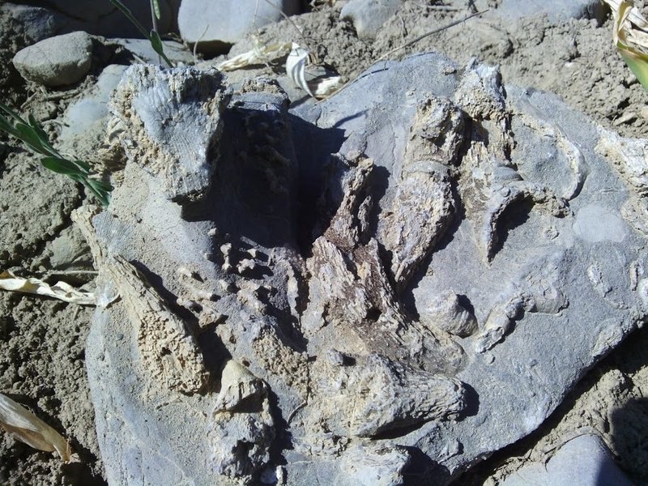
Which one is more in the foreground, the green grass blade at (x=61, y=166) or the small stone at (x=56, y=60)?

green grass blade

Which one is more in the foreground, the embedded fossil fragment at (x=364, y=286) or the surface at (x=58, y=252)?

embedded fossil fragment at (x=364, y=286)

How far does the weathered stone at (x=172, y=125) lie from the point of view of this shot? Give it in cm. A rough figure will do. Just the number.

38

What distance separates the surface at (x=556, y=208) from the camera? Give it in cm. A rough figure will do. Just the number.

45

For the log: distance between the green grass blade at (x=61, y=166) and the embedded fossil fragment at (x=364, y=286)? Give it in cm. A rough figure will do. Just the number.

15

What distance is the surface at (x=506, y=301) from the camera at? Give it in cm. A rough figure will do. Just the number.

43

